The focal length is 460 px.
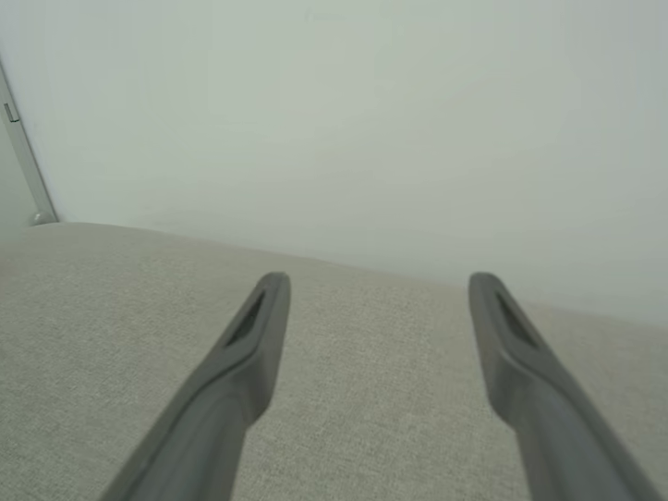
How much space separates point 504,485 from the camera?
24.8cm

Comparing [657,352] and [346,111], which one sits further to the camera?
[346,111]

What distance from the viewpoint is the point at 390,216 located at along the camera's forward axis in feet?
2.158

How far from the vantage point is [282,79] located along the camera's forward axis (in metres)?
0.643

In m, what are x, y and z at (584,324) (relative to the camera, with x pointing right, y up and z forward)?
(0.230, -0.068, 0.394)

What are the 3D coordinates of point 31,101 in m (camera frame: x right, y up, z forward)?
(-0.571, 0.282, 0.887)

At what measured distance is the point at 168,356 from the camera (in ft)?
1.196

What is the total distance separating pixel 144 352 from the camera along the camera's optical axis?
371mm

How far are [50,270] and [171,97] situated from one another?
0.352m

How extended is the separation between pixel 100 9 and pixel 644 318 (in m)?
0.921

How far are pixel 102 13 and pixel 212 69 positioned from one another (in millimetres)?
218

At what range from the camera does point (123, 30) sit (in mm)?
726

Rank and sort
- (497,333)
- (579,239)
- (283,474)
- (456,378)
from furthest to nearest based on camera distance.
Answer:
(579,239)
(456,378)
(283,474)
(497,333)

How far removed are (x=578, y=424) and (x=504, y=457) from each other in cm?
23.2

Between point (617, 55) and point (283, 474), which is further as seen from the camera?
point (617, 55)

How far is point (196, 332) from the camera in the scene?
39.2 cm

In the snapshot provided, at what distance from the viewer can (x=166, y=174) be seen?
0.815m

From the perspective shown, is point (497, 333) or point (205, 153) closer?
point (497, 333)

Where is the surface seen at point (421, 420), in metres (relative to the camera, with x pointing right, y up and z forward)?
(0.058, -0.113, 0.294)

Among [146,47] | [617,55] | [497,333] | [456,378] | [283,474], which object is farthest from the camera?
[146,47]

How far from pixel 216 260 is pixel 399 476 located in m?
0.343

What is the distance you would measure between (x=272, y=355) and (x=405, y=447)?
21.9cm

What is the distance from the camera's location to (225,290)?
1.497 feet
